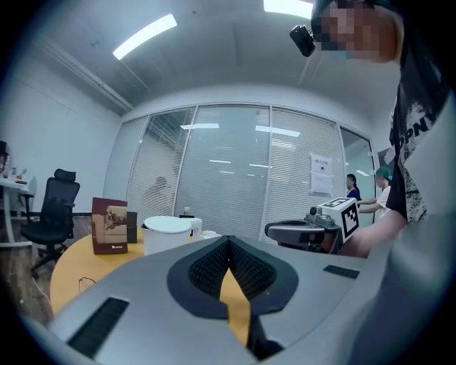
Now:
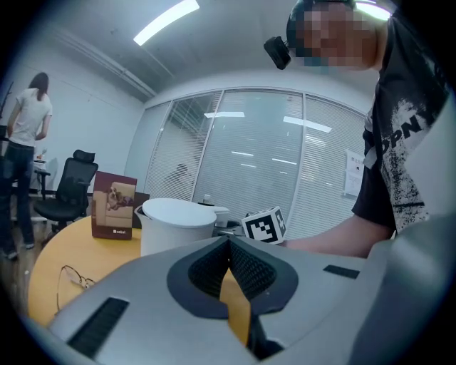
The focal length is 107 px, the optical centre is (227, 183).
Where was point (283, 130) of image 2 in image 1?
[256, 137]
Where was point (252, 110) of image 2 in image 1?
[226, 120]
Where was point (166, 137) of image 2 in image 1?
[144, 151]
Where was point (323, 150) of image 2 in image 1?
[294, 152]
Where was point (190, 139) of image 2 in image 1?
[168, 151]
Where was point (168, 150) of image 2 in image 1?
[148, 163]
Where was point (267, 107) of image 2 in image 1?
[239, 118]
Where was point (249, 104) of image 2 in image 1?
[222, 116]
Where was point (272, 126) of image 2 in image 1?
[244, 136]
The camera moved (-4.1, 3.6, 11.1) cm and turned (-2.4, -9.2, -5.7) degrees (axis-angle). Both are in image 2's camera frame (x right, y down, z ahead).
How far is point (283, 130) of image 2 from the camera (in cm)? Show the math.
In image 1: (256, 137)
Lens distortion: too large to triangulate
Estimated depth ≈ 102.0 cm
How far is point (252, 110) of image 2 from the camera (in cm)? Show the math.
In image 1: (226, 120)
Lens distortion: too large to triangulate
Estimated depth ≈ 114.6 cm
